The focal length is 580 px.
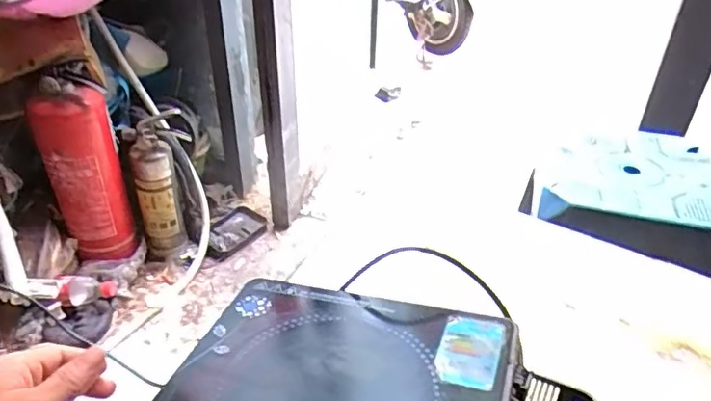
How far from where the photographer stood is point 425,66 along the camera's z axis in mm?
2548

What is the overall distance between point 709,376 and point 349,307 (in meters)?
0.36

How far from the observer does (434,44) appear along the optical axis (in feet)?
8.10

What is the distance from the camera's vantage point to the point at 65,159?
1.12 m

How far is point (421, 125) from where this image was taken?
2.06m

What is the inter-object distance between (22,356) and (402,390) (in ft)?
0.95

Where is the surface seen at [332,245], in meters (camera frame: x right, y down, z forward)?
(-0.060, 0.118, 1.521)

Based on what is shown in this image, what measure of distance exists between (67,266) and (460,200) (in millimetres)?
1296

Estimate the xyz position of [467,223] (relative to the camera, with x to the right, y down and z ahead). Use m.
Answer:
(0.387, 0.078, 2.005)

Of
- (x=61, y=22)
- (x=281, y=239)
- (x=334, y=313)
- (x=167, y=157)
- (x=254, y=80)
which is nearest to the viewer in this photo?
(x=334, y=313)

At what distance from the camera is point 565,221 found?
0.82 m

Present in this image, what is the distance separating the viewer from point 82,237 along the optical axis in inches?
50.15

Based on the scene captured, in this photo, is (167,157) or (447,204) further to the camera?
(447,204)

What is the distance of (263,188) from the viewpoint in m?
1.79

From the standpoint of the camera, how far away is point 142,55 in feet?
4.34

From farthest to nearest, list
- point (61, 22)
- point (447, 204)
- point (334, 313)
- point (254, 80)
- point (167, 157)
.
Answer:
point (447, 204) > point (254, 80) > point (167, 157) > point (61, 22) > point (334, 313)

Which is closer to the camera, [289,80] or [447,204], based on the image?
[289,80]

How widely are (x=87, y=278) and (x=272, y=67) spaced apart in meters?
0.61

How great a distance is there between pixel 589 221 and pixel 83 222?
1015mm

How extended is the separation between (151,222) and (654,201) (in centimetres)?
100.4

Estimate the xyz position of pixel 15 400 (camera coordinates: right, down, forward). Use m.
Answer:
(-0.225, 0.132, 0.377)

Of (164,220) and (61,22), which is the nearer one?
(61,22)

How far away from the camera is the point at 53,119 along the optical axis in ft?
3.50
